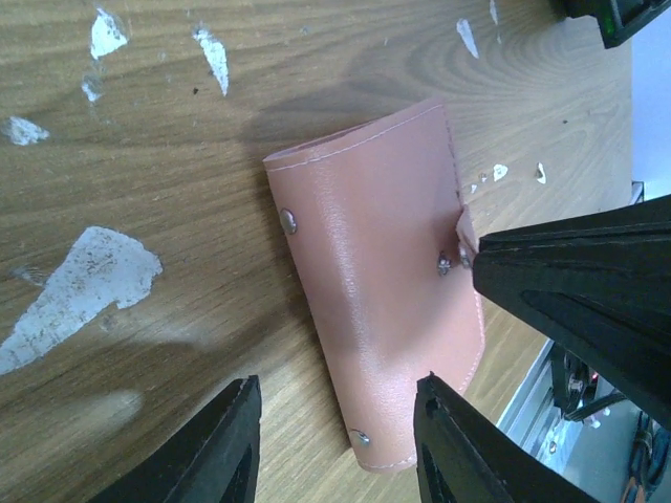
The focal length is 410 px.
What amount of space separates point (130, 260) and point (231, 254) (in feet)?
0.081

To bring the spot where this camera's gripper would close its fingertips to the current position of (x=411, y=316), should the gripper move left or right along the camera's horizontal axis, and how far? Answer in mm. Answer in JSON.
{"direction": "right", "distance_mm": 23}

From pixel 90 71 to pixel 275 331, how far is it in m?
0.075

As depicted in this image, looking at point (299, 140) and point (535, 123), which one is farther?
point (535, 123)

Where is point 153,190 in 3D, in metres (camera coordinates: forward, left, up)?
(0.090, 0.040, 0.014)

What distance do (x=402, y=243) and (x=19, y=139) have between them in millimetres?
92

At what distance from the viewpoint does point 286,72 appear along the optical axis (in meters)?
0.114

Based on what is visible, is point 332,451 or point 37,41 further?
point 332,451

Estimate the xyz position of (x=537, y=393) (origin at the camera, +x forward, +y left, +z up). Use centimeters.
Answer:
(29.1, -14.5, -9.8)

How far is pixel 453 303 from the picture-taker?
0.483ft

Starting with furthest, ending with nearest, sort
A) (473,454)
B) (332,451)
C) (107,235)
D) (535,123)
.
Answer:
(535,123), (332,451), (107,235), (473,454)

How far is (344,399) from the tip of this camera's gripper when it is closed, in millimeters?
34

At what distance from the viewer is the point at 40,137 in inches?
2.93

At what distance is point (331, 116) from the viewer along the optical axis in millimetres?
128

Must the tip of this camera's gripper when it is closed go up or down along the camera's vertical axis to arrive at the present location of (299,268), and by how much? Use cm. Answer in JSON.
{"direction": "up", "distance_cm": 3.1}

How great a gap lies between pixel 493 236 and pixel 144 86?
0.098 metres

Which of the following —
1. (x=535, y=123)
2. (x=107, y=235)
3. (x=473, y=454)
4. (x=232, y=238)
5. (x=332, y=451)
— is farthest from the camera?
(x=535, y=123)

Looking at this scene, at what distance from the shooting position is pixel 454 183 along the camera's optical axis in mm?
145

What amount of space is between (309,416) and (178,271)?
0.211ft

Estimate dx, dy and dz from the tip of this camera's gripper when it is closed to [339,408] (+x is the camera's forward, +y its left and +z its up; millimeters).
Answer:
(44, -1, -17)

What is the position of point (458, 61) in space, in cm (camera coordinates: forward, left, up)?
(18.2, -5.6, 8.7)

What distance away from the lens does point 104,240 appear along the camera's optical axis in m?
0.083

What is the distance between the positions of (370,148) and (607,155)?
0.406 m

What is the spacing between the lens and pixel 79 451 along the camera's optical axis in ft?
0.271

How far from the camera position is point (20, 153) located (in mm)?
73

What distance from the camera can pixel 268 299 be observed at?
0.376 ft

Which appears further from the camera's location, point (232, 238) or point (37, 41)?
point (232, 238)
